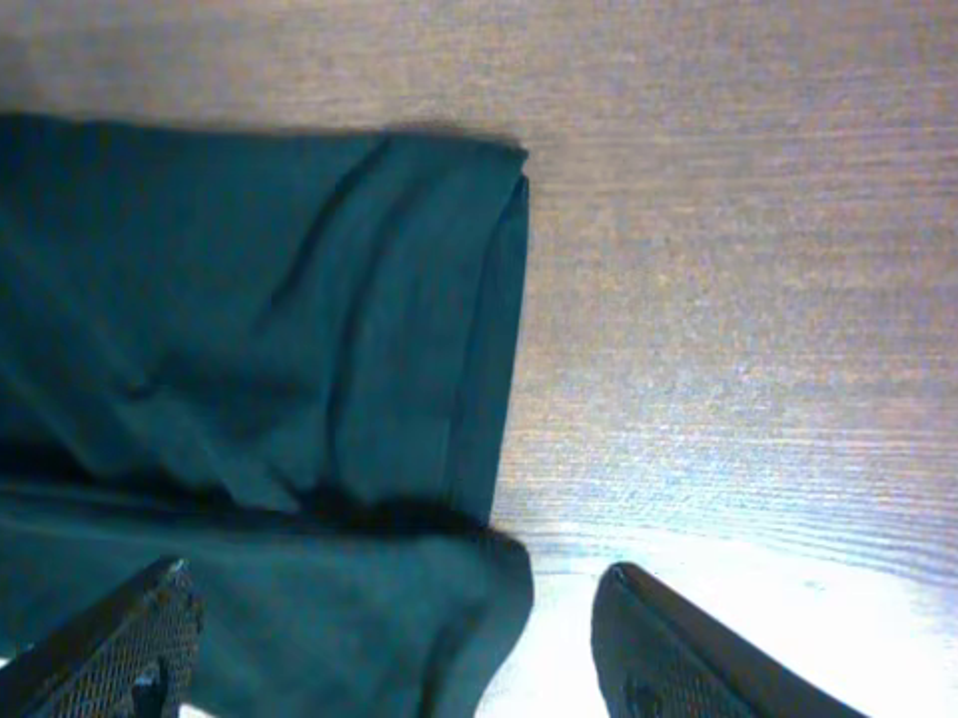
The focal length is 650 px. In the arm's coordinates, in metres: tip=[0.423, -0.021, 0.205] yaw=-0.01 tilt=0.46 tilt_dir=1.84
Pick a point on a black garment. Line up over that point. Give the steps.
Black garment: pixel (140, 340)
Spot straight below the gripper: (455, 435)
Error right in the picture ≈ -0.157 m
Error up in the picture ≈ 0.044 m
Picture right, in the arm's axes = (cos(yaw), sin(yaw)) = (cos(-0.01), sin(-0.01)) = (1.000, -0.010)
Picture up, in the arm's axes = (-sin(yaw), cos(yaw)) = (0.010, 1.000)
Move = error right · picture right + error up · picture up = -0.157 · (1.000, -0.010) + 0.044 · (0.010, 1.000) = (-0.157, 0.046) m
Goal = tip + move = (0.423, -0.021) + (-0.157, 0.046) = (0.266, 0.025) m
Length of the move = √((-0.157)² + 0.046²) = 0.164 m
Lined up to begin with (within 0.02 m)? 0.164 ≥ 0.02, so no
